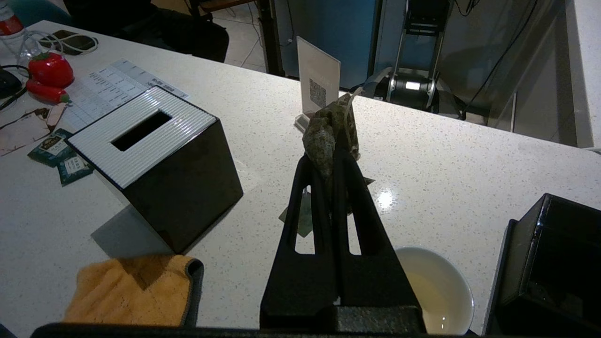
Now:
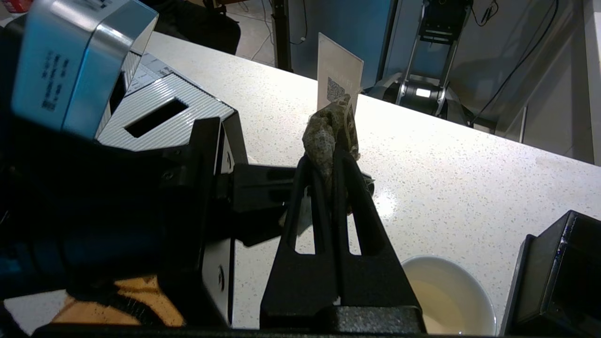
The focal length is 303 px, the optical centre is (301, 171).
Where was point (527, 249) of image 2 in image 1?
[509, 233]
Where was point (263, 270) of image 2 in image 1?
[255, 270]
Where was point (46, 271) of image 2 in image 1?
moved
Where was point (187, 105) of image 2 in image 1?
[170, 116]
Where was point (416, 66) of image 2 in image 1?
[405, 59]
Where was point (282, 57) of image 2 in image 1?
[271, 60]
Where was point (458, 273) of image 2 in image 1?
[438, 261]
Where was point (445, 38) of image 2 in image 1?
[431, 30]
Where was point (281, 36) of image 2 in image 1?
[269, 39]
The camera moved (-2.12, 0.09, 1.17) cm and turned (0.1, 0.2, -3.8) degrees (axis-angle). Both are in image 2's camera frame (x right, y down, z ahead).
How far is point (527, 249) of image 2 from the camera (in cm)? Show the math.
In image 1: (509, 233)
Lens distortion: small
Without the rotation = (509, 233) rotated by (-0.1, -0.2, 3.8) degrees = (503, 247)
Parallax in x = 503 − 527 = -24 px
Pixels from centre = 503 − 301 = 202 px
Depth = (focal length × move right − pixels from centre × move ahead) ÷ parallax = (303 × (-2.12) − 202 × 1.17) ÷ (-24) = (-642.36 − 236.34) ÷ (-24) = -878.7 ÷ (-24) = 36.6 cm
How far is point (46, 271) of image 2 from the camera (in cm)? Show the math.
In image 1: it moved, so can't triangulate
Depth by eye ≈ 13.0 cm
